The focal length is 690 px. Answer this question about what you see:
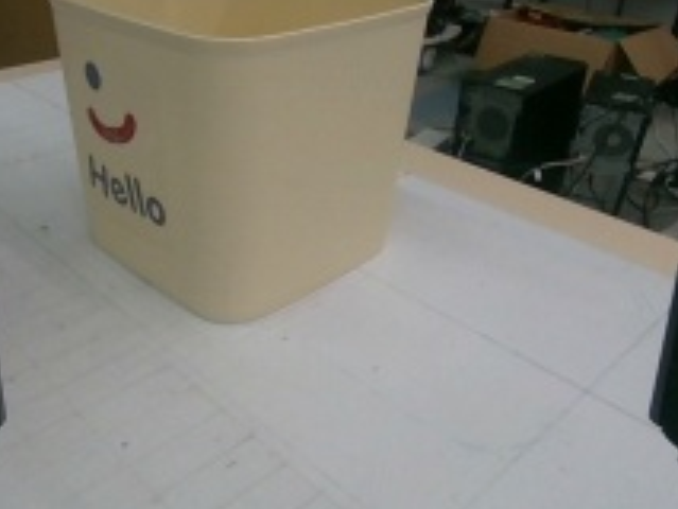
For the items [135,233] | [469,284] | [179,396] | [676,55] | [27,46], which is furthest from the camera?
[676,55]

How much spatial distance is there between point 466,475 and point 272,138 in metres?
0.159

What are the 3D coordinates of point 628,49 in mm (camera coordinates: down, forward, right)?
(-674, 2408, 937)

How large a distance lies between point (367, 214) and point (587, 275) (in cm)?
13.5

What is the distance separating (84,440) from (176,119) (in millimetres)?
141

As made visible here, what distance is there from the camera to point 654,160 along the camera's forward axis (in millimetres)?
2228

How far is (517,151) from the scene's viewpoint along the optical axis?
1.852m

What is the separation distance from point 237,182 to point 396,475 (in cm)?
14.0

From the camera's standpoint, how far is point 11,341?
1.041 ft

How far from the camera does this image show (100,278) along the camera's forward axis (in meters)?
0.371

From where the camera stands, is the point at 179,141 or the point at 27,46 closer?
the point at 179,141

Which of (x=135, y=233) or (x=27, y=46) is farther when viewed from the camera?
(x=27, y=46)

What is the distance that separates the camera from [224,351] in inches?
12.86

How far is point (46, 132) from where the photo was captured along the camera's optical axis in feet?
1.824

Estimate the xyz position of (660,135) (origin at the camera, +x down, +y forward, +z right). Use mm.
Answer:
(-397, 2454, 1056)

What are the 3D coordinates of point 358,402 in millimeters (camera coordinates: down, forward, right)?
(65, 305, 7)

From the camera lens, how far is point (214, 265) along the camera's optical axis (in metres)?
0.329

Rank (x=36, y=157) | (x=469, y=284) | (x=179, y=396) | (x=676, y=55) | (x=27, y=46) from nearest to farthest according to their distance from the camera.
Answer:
(x=179, y=396) < (x=469, y=284) < (x=36, y=157) < (x=27, y=46) < (x=676, y=55)

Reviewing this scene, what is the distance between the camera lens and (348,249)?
0.388 meters

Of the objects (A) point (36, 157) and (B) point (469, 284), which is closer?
(B) point (469, 284)

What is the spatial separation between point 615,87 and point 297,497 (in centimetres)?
184.0

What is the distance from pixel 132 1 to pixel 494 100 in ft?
5.004

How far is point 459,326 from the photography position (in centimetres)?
36.3
